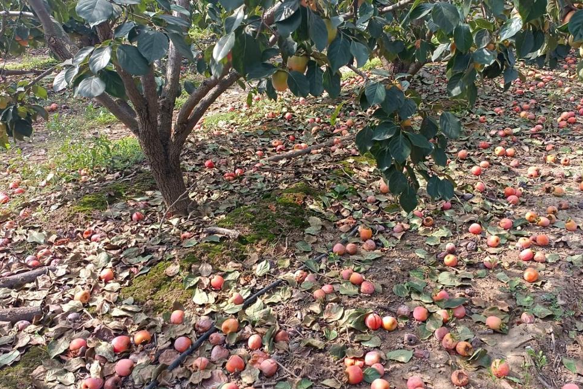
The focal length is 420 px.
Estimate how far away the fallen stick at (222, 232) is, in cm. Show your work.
Edge pixels: (205, 228), (239, 235)
True size ≈ 24.3 cm
Apparent size = √((239 - 205)² + (235 - 228)²) = 35 px
Depth = focal length × true size / apparent size = 420 × 24.3 / 35 = 291.6 cm
